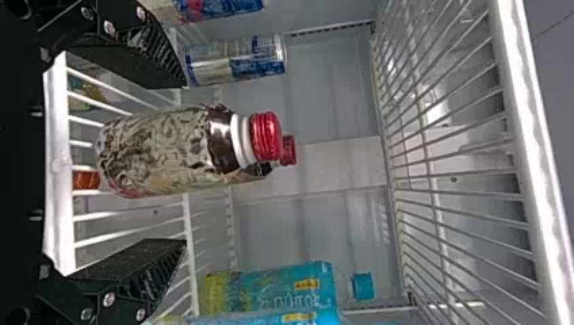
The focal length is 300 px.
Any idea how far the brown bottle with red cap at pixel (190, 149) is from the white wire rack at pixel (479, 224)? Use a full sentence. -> The brown bottle with red cap at pixel (190, 149) and the white wire rack at pixel (479, 224) are 487 millimeters apart.
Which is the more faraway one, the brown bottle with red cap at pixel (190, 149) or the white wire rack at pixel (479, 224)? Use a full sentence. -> In terms of distance to the camera, between the brown bottle with red cap at pixel (190, 149) and the white wire rack at pixel (479, 224) the larger belongs to the white wire rack.
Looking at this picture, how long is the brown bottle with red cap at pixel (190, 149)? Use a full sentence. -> Based on the photo, the length of the brown bottle with red cap at pixel (190, 149) is estimated at 133 millimeters.
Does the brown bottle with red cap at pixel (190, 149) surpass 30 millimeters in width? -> Yes
